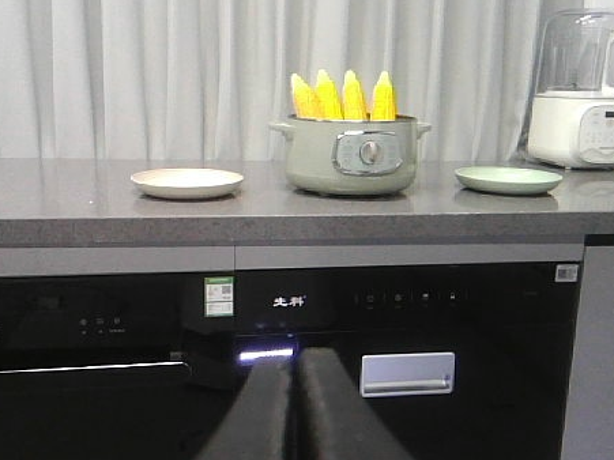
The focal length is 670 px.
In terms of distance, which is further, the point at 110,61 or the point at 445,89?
the point at 445,89

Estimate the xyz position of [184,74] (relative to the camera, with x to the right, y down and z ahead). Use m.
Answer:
(-0.284, -0.364, 1.568)

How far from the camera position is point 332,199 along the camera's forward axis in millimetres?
1171

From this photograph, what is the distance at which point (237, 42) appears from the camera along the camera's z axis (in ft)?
5.144

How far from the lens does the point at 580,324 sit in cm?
118.1

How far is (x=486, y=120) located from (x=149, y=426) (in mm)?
1119

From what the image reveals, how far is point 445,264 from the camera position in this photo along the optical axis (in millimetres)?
1113

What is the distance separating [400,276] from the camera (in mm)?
1104

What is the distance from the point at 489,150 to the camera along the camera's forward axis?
1741 millimetres

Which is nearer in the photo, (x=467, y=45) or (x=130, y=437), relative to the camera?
(x=130, y=437)

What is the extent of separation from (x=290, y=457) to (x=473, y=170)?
1.326 metres

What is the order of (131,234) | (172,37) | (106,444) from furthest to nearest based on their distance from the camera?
1. (172,37)
2. (106,444)
3. (131,234)

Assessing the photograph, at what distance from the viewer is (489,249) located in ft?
3.671

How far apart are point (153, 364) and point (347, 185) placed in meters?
0.431

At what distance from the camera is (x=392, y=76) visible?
64.95 inches

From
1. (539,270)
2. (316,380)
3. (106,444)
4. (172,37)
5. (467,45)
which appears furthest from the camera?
(467,45)

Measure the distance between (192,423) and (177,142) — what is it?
2.429 ft

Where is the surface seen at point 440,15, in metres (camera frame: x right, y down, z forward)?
(0.319, -0.512, 1.619)

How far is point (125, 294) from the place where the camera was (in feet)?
3.375

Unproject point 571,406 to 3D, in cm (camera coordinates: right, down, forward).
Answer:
(47.0, 31.4, 121.9)

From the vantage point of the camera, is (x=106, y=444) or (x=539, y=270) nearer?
(x=106, y=444)

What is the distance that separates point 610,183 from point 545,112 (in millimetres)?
269

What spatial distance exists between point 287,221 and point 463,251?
0.981 ft
